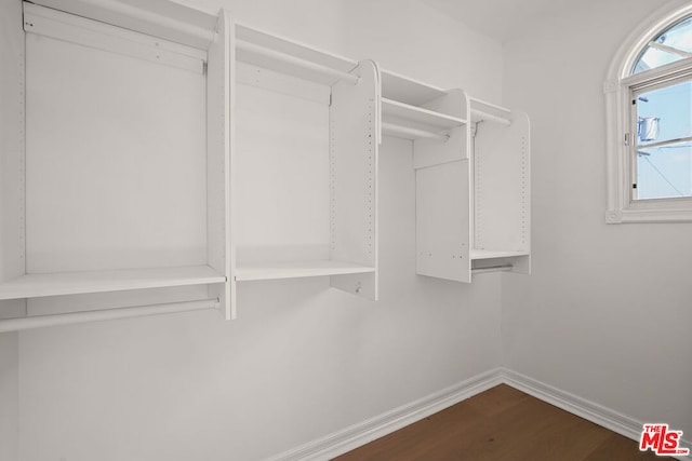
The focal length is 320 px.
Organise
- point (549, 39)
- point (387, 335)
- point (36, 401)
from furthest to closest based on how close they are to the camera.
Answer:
point (549, 39), point (387, 335), point (36, 401)

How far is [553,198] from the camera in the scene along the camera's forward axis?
236 centimetres

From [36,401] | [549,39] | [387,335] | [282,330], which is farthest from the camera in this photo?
[549,39]

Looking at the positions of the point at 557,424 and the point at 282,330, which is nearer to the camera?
the point at 282,330

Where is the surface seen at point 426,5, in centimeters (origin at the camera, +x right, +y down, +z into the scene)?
(55, -153, 221)

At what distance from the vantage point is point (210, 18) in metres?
1.18

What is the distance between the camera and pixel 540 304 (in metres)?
2.44

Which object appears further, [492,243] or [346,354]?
[492,243]

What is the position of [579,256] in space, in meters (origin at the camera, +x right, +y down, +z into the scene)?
(1.60, 0.18, 2.22)

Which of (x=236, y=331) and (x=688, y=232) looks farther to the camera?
(x=688, y=232)

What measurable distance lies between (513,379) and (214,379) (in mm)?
2282

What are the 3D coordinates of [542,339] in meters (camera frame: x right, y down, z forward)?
(1.47, 0.82, 2.42)

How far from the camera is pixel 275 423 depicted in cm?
161

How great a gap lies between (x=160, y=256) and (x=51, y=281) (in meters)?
0.37

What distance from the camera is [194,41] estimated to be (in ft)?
4.26

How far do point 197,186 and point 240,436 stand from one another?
1176 mm

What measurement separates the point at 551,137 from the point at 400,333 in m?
1.78

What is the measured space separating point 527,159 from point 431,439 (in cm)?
184

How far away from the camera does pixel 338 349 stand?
71.6 inches

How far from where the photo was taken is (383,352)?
6.55 feet

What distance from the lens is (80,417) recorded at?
1.20 meters

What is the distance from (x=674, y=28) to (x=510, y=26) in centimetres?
95

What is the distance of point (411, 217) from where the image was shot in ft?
6.93
